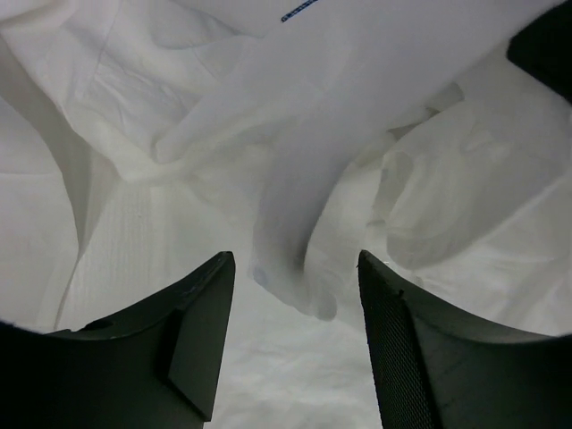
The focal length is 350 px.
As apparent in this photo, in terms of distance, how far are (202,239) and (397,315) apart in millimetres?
191

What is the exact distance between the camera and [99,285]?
0.245 meters

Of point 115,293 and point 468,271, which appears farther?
point 468,271

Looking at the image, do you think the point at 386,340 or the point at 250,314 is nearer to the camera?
the point at 386,340

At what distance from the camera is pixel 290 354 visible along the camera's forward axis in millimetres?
271

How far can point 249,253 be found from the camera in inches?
10.39

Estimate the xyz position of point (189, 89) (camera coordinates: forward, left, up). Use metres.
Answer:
(0.218, 0.063, 0.078)

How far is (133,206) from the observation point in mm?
248

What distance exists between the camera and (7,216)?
9.15 inches

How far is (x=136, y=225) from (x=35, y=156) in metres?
0.081

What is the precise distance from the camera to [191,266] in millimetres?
256

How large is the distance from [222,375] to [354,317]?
4.38 inches

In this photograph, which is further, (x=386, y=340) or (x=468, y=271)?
(x=468, y=271)

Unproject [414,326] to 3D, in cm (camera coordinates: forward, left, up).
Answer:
(7.8, -2.8, -2.5)

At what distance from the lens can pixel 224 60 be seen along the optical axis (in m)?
0.223

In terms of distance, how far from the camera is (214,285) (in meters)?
0.115

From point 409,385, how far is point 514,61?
118mm

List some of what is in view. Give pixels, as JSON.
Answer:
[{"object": "shirt", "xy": [295, 206]}]
